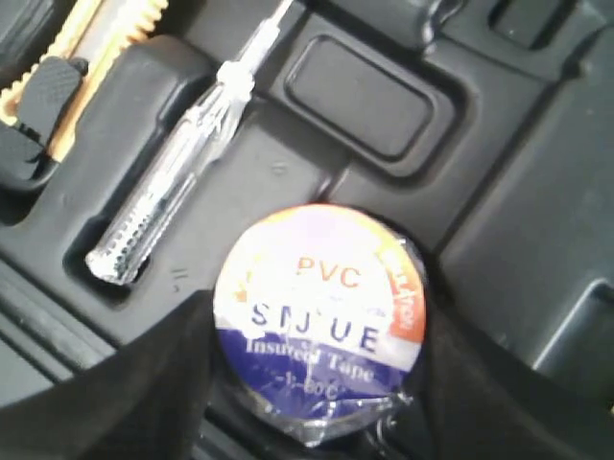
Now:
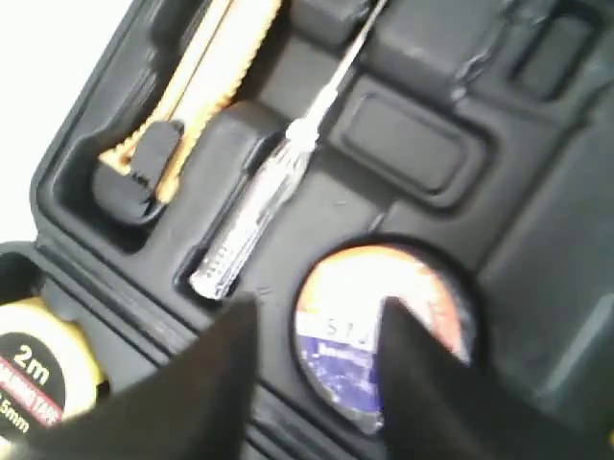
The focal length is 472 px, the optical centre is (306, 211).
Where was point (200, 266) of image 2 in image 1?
[100, 243]
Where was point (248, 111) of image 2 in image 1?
[169, 47]
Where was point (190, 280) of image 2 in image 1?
[86, 260]
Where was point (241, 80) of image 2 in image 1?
[161, 10]
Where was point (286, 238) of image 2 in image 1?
[211, 208]
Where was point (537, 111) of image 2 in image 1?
[518, 62]
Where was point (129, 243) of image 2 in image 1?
[9, 212]
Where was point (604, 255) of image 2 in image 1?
[592, 235]
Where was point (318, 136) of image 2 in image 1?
[254, 85]
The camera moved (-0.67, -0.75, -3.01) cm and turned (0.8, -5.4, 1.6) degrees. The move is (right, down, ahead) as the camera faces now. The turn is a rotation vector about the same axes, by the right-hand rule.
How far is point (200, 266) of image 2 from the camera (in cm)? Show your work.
Same point in image 1: (100, 243)
Lens distortion: small
Without the rotation = (100, 243) rotated by (-0.8, 5.4, -1.6) degrees = (152, 253)
Disparity in x = 152 - 200 = -48 px
Pixels from centre = 152 - 306 = -154 px
Depth = (focal length * move right - pixels from centre * move ahead) / disparity = (472 * (-0.67) - (-154) * (-3.01)) / (-48) = (-316.24 - 463.54) / (-48) = -779.78 / (-48) = 16.2 cm
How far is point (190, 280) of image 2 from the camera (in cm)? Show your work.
Same point in image 1: (86, 260)
Lens distortion: small
Without the rotation = (86, 260) rotated by (-0.8, 5.4, -1.6) degrees = (139, 270)
Disparity in x = 139 - 190 = -51 px
Pixels from centre = 139 - 306 = -167 px
Depth = (focal length * move right - pixels from centre * move ahead) / disparity = (472 * (-0.67) - (-167) * (-3.01)) / (-51) = (-316.24 - 502.67) / (-51) = -818.91 / (-51) = 16.1 cm
